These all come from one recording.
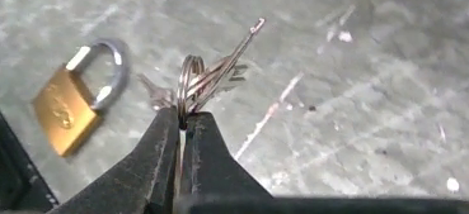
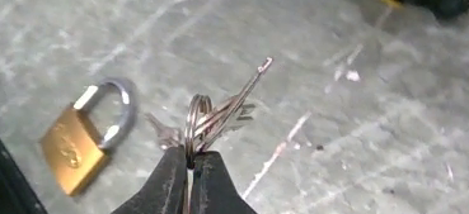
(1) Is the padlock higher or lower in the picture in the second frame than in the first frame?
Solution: lower
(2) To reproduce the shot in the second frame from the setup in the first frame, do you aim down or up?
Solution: up
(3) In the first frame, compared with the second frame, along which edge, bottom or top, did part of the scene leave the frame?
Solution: top
